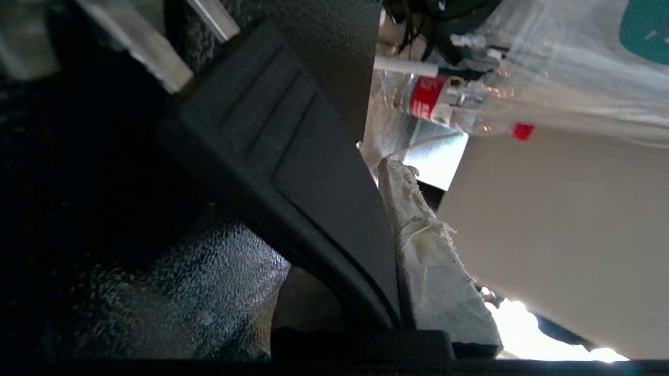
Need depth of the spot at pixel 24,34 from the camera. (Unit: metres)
0.11m.
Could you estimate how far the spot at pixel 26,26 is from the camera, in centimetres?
11cm.
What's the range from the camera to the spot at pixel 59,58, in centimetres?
12cm.
